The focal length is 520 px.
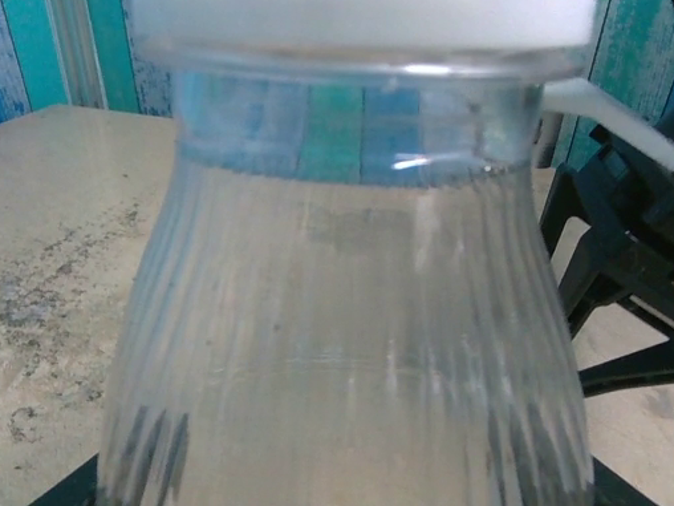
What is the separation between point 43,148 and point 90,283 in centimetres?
28.1

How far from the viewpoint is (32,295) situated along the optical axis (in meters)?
0.320

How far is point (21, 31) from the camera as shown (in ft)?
2.034

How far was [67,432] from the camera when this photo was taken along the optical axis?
9.18 inches

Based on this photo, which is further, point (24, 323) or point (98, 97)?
point (98, 97)

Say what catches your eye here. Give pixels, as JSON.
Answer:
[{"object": "clear ribbed bottle", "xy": [346, 334]}]

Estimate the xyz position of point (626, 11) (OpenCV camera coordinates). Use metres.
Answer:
(0.285, -0.237, 0.505)

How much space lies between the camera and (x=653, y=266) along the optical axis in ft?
0.529

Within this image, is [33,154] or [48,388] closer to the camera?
[48,388]

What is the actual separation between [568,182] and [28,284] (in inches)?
12.66

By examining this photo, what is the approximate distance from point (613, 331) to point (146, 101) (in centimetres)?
64.4

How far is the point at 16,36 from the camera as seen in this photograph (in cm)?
61.4

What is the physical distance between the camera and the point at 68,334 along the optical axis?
0.955ft

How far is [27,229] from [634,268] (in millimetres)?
401

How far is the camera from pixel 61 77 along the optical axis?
0.688 metres

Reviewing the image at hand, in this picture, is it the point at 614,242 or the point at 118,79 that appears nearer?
the point at 614,242

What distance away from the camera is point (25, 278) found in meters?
0.335

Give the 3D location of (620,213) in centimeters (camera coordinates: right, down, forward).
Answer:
(9.5, -1.3, 17.3)
